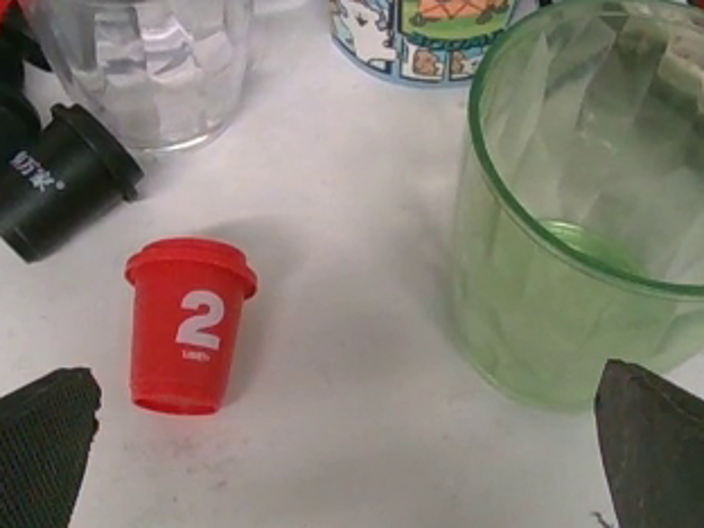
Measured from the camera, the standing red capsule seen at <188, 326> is 23 centimeters away.
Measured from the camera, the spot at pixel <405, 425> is 25 centimeters away.
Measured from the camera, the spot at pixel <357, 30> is 31 centimeters away.
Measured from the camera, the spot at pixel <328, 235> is 28 centimeters away.
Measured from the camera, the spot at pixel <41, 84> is 31 centimeters away.
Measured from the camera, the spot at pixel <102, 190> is 26 centimeters away.
